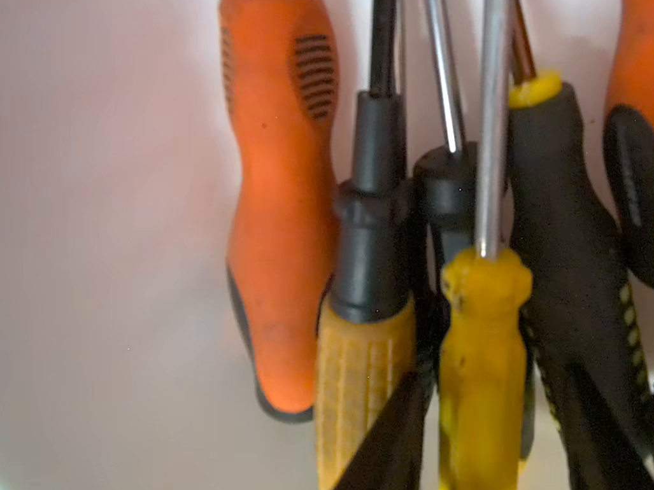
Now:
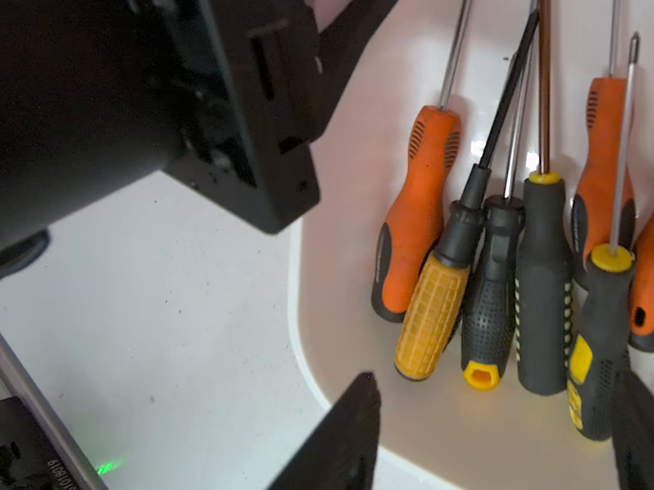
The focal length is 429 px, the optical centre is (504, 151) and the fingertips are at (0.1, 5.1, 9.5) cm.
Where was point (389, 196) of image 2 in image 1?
[226, 205]
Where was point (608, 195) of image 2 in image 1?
out of view
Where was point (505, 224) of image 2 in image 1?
[455, 207]
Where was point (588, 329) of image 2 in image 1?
out of view
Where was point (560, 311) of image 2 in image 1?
[616, 344]
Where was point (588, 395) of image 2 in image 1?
out of view
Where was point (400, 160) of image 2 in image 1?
[221, 128]
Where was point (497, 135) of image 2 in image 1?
[392, 17]
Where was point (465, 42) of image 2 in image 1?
out of view
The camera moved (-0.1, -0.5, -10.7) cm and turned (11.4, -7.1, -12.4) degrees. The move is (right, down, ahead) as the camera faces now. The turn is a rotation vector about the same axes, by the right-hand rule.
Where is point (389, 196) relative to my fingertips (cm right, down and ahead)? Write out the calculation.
Same point in image 1: (226, 205)
Lens distortion: small
Corrected for the turn = (226, 205) rotated by (-11.4, 7.1, 12.4) degrees = (275, 233)
Shift in x = 275 - 389 = -114 px
Pixels from centre = 275 - 504 = -229 px
Depth = (focal length × move right - pixels from centre × move ahead) / shift = (429 × (-0.1) - (-229) × (-10.7)) / (-114) = (-42.9 - 2450.3) / (-114) = -2493.2 / (-114) = 21.9 cm
Right of the camera ≈ -5.9 cm
Down from the camera ≈ 2.1 cm
From the fingertips = (right, down, depth) - fingertips = (-5.9, 2.1, 21.9) - (0.1, 5.1, 9.5) = (-6.0, -3.0, 12.4) cm
Would closing now pinch that exact spot? no
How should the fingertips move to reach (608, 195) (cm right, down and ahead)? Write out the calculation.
Same point in image 1: out of view, so can't triangulate
Depth by eye ≈ 17.4 cm
Right of the camera = (x - centre x) × depth / focal length = (608 - 504) × 17.4 / 429 = 4.2 cm
Down from the camera = (y - centre y) × depth / focal length = (195 - 151) × 17.4 / 429 = 1.8 cm
From the fingertips = (right, down, depth) - fingertips = (4.2, 1.8, 17.4) - (0.1, 5.1, 9.5) = (4.1, -3.3, 7.9) cm
Would closing now pinch that exact spot? no
